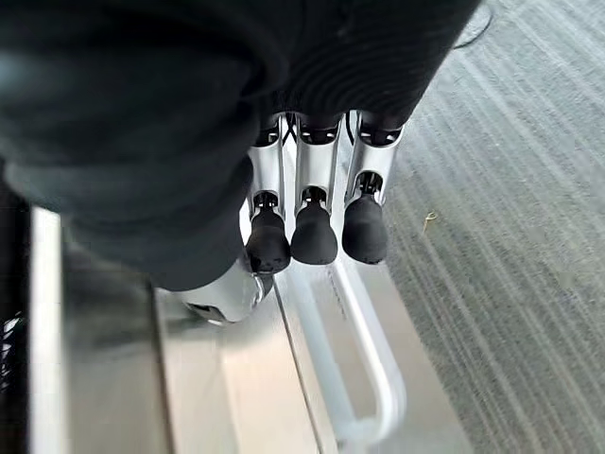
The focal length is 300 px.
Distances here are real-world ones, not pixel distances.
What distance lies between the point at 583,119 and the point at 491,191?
0.549 ft

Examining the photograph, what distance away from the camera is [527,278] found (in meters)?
0.472

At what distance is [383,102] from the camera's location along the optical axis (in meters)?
0.067

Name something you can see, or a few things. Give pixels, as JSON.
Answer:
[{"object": "door handle", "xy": [365, 331]}]

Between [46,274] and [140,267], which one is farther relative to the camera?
[46,274]

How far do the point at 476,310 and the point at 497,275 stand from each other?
66 mm

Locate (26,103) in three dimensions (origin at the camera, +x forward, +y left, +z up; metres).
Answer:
(0.035, 0.031, 0.016)

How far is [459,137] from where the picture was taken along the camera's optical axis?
0.554 m

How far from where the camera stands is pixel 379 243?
0.380 feet

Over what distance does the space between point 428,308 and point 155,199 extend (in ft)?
1.850

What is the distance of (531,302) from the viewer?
46.4 cm

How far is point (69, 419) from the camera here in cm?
11.7

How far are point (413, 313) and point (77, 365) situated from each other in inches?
21.17

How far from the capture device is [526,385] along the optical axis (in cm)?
45.0

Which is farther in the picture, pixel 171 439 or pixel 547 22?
pixel 547 22

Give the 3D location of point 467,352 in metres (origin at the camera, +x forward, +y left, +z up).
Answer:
(0.491, -0.292, -0.180)

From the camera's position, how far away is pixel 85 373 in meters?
0.097

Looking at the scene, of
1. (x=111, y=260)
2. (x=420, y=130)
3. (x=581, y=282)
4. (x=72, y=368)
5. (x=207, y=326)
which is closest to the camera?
(x=111, y=260)
